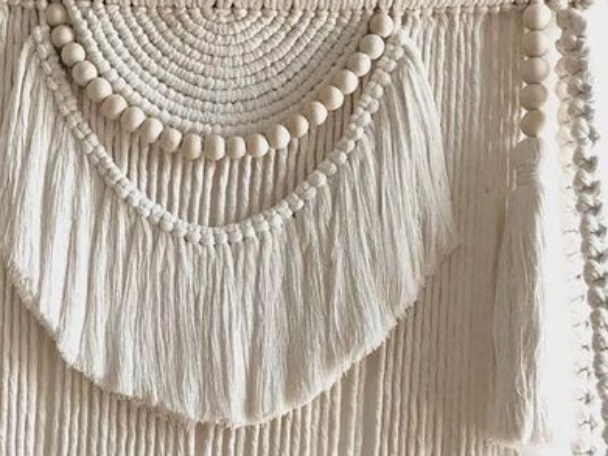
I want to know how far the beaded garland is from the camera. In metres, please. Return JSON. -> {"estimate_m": 1.41}
